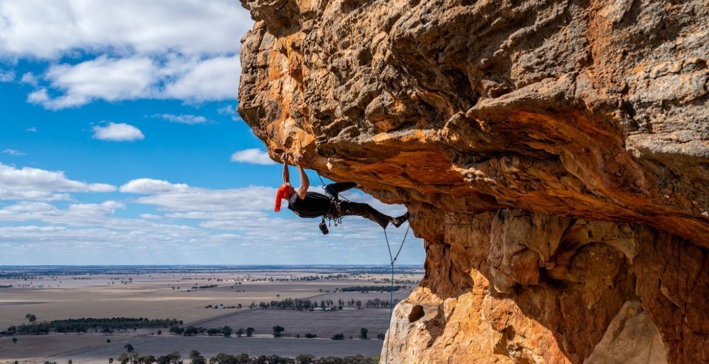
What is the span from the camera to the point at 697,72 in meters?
3.61

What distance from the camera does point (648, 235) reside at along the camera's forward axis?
6.73 meters

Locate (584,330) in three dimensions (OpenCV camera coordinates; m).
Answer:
(3.36, 2.17, 7.86)

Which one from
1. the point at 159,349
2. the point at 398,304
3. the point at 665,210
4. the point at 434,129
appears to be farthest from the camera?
the point at 159,349

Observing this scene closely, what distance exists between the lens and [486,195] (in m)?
9.03

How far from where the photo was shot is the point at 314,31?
7.79 m

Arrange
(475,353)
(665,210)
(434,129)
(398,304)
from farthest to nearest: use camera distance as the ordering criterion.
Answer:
(398,304) > (475,353) > (434,129) > (665,210)

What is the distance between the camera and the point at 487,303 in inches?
360

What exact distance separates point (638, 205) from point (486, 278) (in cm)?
458

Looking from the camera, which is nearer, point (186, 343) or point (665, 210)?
point (665, 210)

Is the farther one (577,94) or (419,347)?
(419,347)

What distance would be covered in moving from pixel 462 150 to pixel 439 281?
18.3ft

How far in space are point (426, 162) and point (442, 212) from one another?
3.10 meters

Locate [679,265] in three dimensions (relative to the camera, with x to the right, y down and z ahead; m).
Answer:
(3.94, 1.01, 6.53)

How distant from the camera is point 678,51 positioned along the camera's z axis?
3.73m

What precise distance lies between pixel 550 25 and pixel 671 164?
1.43 meters

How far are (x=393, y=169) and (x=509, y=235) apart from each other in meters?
2.06

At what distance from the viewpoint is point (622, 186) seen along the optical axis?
15.8 feet

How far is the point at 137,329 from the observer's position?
248ft

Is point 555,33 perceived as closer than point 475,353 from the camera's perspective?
Yes

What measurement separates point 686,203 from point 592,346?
396 centimetres

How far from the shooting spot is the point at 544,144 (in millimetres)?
5277

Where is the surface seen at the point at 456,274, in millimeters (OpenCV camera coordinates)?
(2071, 1874, 10922)
